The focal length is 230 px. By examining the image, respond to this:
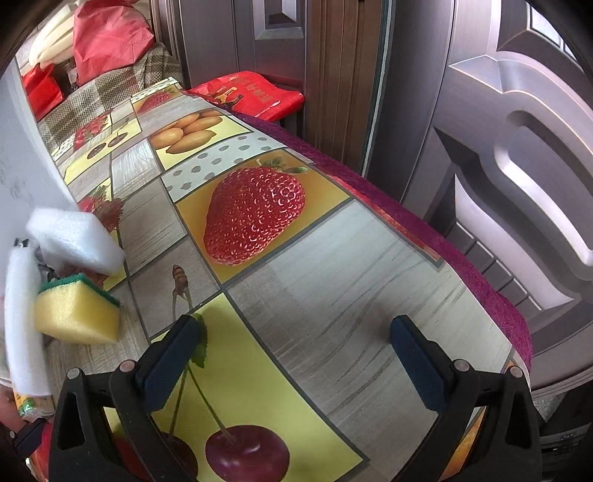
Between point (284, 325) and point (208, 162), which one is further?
point (208, 162)

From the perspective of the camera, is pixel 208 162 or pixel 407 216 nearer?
pixel 407 216

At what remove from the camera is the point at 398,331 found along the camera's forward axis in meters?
0.092

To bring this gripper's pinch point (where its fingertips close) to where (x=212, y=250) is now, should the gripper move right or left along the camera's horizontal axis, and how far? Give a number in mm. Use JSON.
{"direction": "left", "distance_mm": 48}

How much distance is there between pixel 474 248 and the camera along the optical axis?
12.82 inches

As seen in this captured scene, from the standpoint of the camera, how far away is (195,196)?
15.2 centimetres

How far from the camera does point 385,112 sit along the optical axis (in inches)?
9.99

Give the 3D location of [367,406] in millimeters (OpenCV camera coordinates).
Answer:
(33, 70, 82)

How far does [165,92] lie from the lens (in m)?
0.320

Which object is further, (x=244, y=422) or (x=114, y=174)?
(x=114, y=174)

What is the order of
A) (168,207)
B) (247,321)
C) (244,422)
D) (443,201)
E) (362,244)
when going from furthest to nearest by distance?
(443,201)
(168,207)
(362,244)
(247,321)
(244,422)

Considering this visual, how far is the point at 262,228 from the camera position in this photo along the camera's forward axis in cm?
13.3

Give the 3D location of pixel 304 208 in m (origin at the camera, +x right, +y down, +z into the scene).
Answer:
(0.006, -0.027, 0.142)

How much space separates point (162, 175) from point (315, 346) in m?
0.182

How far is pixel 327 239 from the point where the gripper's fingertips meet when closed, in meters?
0.047

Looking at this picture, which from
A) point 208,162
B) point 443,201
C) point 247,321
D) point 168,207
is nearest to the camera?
point 247,321

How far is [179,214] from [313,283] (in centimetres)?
10.2

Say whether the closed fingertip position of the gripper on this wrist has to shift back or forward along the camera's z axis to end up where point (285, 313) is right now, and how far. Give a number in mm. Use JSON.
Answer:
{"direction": "back", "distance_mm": 21}

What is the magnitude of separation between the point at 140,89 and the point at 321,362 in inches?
27.47

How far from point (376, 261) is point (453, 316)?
0.057m

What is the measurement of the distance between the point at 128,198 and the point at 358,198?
19.1 cm

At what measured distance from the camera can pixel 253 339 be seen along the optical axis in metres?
0.101

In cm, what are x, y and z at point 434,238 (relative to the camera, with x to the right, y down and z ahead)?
(9.3, -0.9, 13.1)

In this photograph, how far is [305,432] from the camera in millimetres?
77

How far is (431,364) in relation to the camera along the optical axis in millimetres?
65

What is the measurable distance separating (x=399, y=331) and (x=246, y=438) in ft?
0.279

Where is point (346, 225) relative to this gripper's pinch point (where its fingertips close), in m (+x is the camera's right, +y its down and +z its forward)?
(0.030, -0.052, 0.005)
